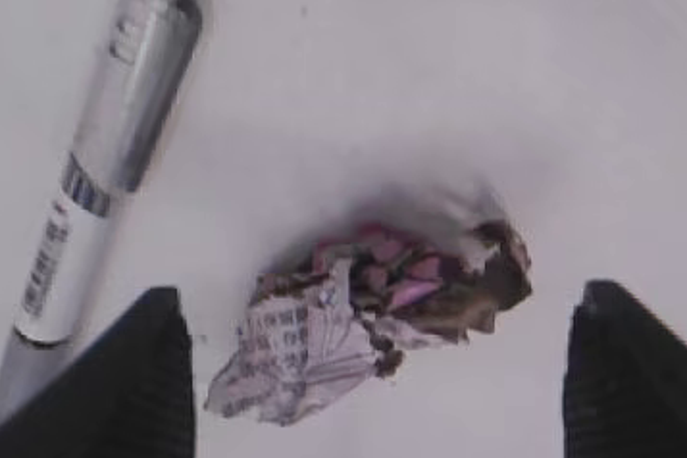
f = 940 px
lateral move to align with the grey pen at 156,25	left by 1.5 in
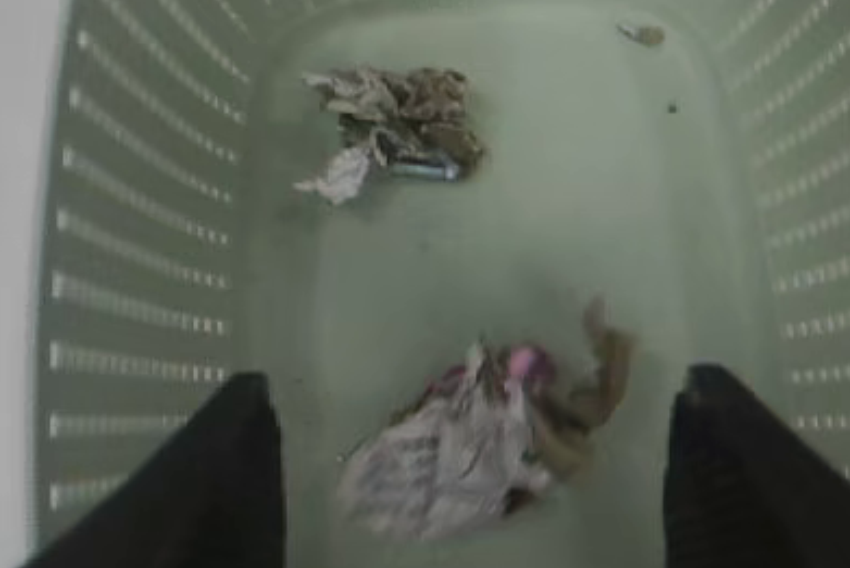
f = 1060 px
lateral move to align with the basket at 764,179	right by 2.9 in
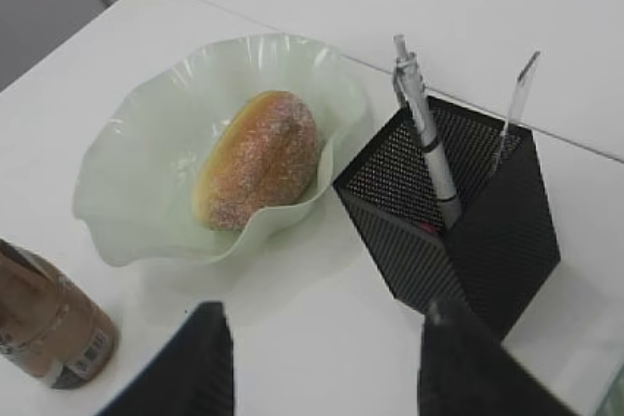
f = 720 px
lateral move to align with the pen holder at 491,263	right by 3.4 in
